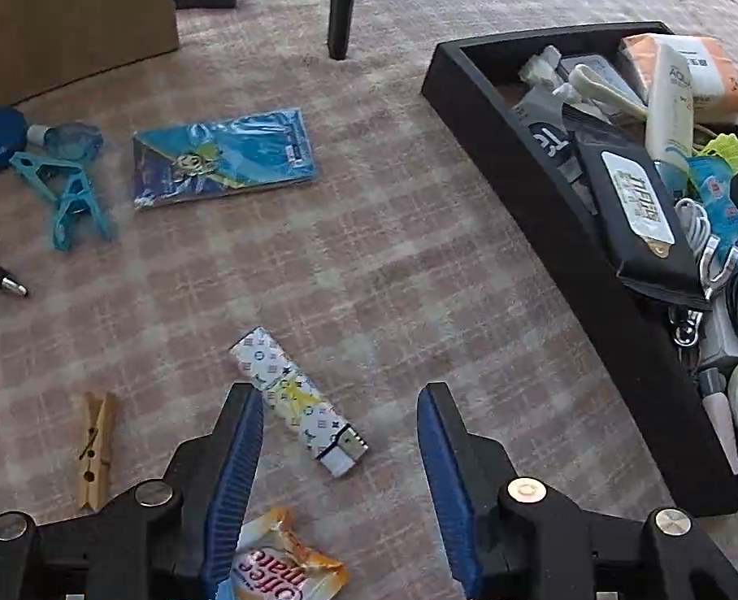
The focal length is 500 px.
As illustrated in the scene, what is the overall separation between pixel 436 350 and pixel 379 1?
310mm

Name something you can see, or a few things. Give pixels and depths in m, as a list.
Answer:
- Coffee-mate sachet [288,584]: 0.201 m
- black wet-wipe pack [640,219]: 0.262 m
- wooden clothespin [97,450]: 0.201 m
- black tray [511,170]: 0.296 m
- patterned lighter [301,402]: 0.233 m
- blue booklet [222,157]: 0.280 m

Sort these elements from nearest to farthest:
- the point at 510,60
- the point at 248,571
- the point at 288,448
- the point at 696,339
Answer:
the point at 248,571 → the point at 288,448 → the point at 696,339 → the point at 510,60

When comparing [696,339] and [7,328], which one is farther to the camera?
[696,339]

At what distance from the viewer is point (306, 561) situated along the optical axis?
0.647 feet

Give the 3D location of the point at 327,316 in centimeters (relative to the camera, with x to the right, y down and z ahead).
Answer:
(-2.2, 0.9, 26.3)

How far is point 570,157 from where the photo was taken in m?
0.320

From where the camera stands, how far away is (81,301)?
236 mm

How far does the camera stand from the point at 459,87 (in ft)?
0.995

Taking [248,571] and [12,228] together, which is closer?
[248,571]

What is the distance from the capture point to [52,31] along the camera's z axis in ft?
0.808

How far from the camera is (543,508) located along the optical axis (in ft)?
0.237

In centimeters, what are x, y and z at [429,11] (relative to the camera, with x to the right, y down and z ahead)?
(5.7, -25.5, 38.9)

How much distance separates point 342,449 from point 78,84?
300 millimetres

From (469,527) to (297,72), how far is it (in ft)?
1.076

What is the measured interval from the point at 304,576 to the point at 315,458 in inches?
2.30

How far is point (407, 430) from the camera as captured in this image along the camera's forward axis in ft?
0.814

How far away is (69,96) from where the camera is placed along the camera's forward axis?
0.282 m
